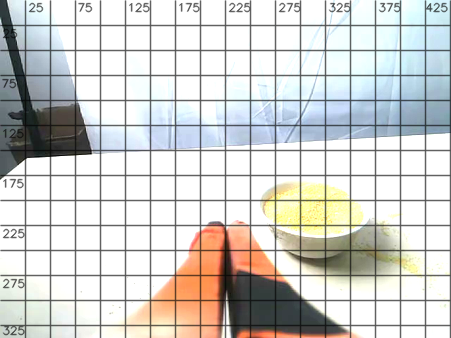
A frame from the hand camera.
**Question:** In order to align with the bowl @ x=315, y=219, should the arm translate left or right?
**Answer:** Compared with the jaws, the bowl @ x=315, y=219 is off to the right.

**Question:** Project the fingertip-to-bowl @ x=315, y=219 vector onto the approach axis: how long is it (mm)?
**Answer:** Along the tool axis, the bowl @ x=315, y=219 sits beyond the tool tip by 244 mm.

